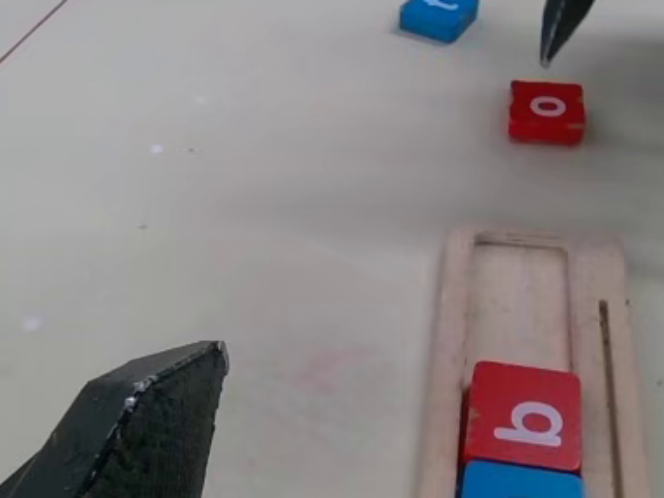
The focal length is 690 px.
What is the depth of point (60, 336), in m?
0.207
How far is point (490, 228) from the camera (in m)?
0.240
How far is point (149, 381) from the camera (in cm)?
7.7
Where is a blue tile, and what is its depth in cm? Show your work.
Pixel: (441, 11)
Endpoints: (406, 3), (470, 24)
Apparent size = √((470 - 406)² + (24 - 3)²) = 67 px
Actual size ≈ 3.2 cm
Depth = focal length · actual size / apparent size = 690 · 3.2 / 67 = 33.0 cm
